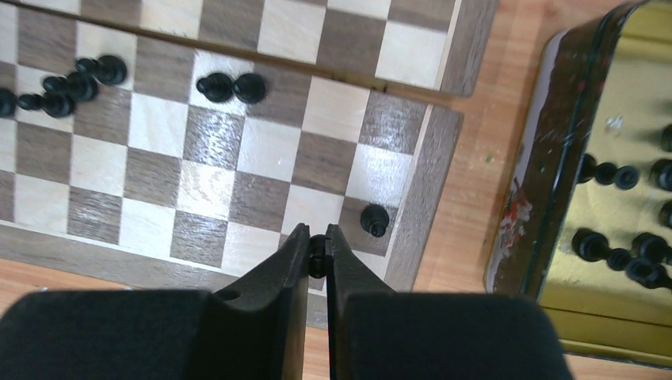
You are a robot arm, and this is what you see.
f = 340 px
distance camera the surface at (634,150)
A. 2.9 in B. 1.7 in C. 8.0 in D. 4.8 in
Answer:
C
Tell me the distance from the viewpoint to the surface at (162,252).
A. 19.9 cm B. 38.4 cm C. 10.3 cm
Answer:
A
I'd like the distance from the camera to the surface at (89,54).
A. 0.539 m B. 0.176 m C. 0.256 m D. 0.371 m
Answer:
B
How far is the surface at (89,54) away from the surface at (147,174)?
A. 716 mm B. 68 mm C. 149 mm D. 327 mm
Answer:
B
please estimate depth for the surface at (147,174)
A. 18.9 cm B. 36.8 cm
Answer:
A
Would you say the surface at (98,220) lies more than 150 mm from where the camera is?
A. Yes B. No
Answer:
A
